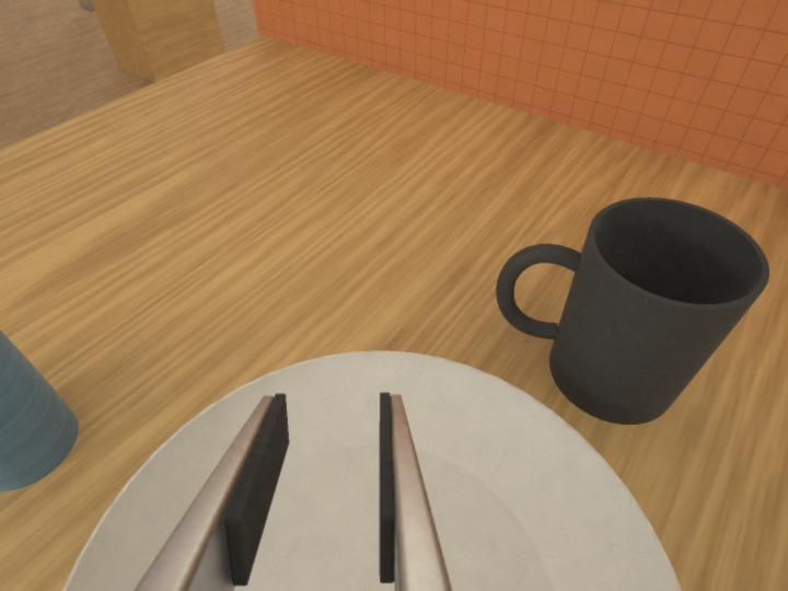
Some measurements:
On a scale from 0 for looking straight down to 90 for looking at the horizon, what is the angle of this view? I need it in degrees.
43
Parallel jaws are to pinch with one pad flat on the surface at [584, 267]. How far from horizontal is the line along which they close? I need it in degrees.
1
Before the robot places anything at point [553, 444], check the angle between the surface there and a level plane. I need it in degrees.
40
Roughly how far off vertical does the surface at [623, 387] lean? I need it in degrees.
1
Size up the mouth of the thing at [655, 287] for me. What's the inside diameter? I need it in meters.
0.07
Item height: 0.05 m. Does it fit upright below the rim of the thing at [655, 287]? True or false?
true
